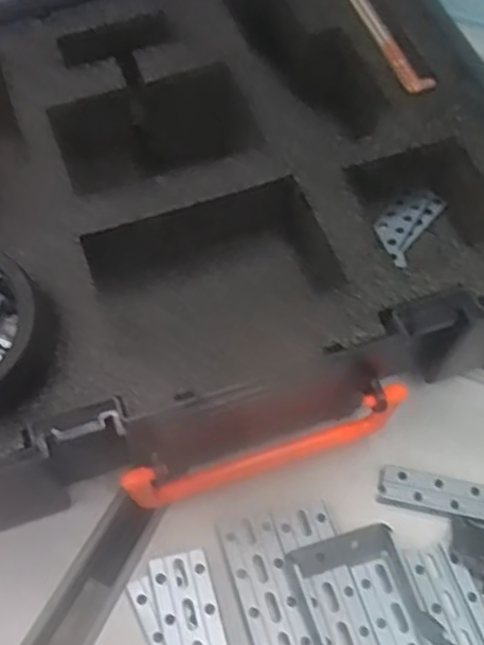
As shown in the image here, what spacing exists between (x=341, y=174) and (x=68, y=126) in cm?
12.7

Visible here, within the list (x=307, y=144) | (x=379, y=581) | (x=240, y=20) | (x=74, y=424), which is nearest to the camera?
(x=74, y=424)

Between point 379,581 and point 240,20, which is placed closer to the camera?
point 379,581

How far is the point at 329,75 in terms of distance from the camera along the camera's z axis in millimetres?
333

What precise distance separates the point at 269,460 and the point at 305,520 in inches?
1.17

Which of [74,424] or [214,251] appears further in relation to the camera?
[214,251]

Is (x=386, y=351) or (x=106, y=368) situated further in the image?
(x=386, y=351)

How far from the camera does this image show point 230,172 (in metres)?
0.302

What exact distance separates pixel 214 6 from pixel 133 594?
27.9cm

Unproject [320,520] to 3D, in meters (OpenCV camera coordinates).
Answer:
(0.033, 0.085, 0.293)

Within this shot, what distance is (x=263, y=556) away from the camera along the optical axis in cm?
28.3

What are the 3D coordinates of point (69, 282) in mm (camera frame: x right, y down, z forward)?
(-69, -16, 274)

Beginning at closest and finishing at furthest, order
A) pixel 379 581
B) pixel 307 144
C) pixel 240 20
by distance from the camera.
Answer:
pixel 379 581
pixel 307 144
pixel 240 20

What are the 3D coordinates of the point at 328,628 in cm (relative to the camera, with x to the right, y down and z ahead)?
(3.4, 12.1, 26.9)

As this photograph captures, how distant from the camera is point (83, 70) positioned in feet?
1.091

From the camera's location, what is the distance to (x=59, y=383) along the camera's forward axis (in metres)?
0.252

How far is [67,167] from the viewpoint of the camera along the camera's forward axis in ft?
0.998

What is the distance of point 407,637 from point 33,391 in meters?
0.175

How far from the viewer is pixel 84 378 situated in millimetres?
252

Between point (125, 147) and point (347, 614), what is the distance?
0.243 meters

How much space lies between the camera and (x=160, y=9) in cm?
35.5

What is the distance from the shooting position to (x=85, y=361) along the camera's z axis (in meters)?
0.255

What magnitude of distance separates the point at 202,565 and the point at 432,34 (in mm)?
268
